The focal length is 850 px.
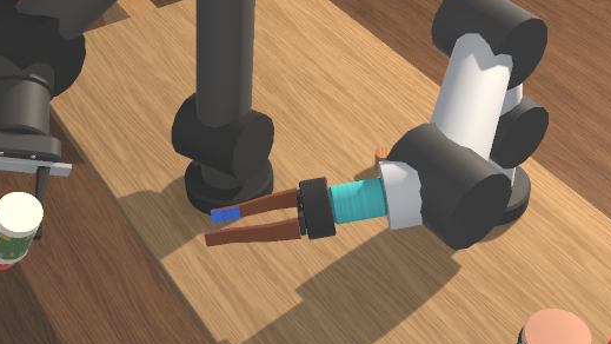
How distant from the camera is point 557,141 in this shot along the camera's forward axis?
240.7 cm

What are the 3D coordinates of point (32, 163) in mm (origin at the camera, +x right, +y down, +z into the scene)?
(-313, -10, 1008)

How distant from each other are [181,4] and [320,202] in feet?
3.104

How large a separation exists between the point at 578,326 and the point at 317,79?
0.731 metres

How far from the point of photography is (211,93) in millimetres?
1191

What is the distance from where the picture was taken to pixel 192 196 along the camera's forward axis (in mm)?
1292

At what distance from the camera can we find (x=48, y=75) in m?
1.052

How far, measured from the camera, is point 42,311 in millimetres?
2043

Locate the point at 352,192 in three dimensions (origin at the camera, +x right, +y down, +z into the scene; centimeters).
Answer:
(5.2, 2.3, 93.9)

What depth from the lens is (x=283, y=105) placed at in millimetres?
1491

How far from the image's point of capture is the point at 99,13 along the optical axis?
107.1 cm

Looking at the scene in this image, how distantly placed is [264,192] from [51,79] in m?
0.370

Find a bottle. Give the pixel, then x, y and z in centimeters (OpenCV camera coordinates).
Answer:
(12,229), at (-30.1, 5.9, 90.8)

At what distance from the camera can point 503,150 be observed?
1146mm

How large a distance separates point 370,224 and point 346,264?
8.6 cm
